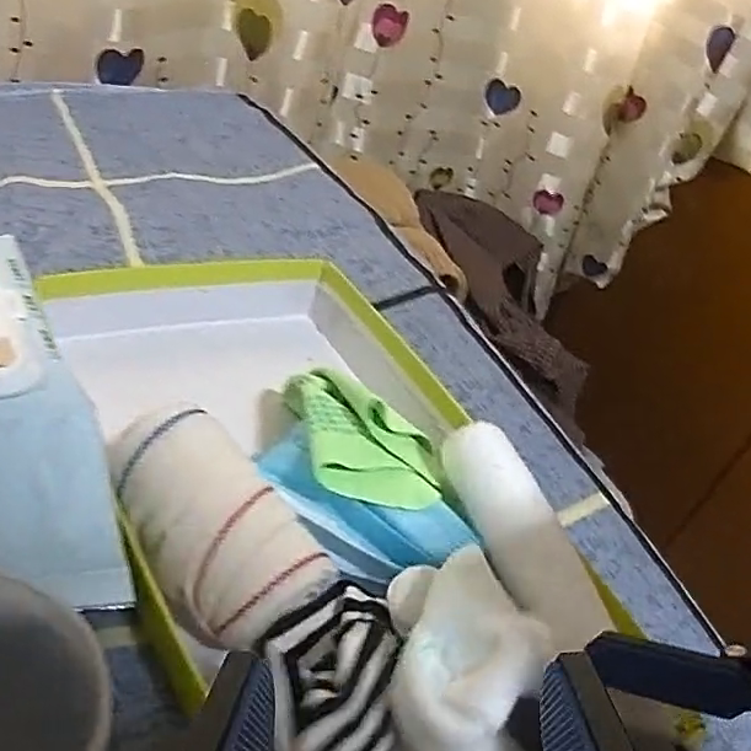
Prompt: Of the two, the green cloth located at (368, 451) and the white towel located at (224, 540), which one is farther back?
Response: the green cloth

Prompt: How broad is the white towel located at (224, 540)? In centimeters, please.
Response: 4.4 centimeters

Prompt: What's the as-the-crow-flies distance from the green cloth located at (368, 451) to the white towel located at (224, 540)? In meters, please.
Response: 0.075 meters

